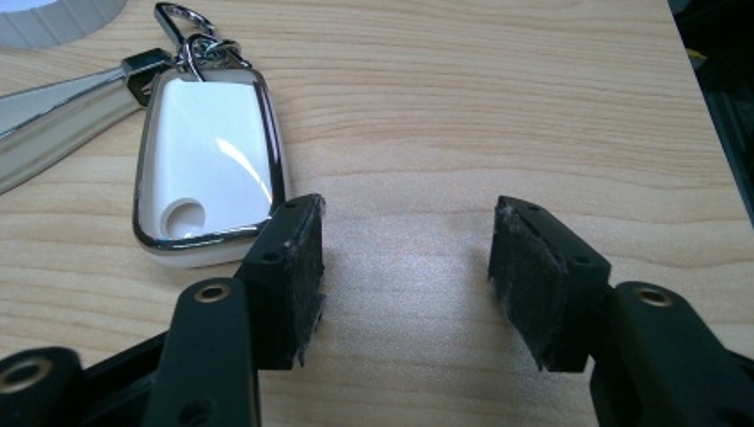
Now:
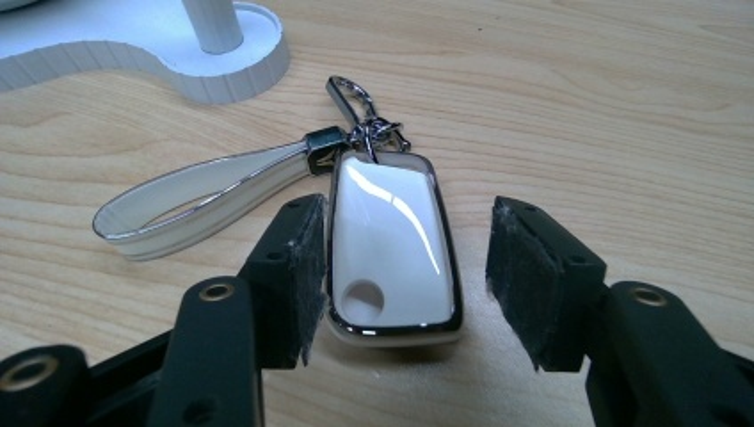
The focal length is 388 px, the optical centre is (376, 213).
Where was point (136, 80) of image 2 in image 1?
out of view
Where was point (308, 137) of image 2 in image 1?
[125, 63]
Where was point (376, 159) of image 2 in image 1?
[203, 78]
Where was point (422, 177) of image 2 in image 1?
[250, 89]
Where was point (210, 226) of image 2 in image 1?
[20, 172]
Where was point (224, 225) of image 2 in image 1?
[41, 170]
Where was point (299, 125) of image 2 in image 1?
hidden
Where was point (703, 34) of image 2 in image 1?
out of view
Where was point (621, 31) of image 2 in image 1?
out of view
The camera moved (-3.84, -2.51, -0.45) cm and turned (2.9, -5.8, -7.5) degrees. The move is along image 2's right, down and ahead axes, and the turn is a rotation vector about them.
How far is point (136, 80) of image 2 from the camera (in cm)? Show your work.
Same point in image 1: out of view, so can't triangulate
Estimated depth ≈ 18.6 cm
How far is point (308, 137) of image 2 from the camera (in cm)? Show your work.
Same point in image 1: (125, 63)
Lens distortion: small
With the camera's turn undone = (125, 63) rotated by (-2.9, 5.8, 7.5) degrees = (200, 66)
Parallax in x = 200 - 308 = -108 px
Pixels from centre = 200 - 376 = -176 px
Depth = (focal length * move right - pixels from centre * move ahead) / parallax = (388 * (-3.84) - (-176) * (-0.45)) / (-108) = (-1489.92 - 79.2) / (-108) = -1569.12 / (-108) = 14.5 cm
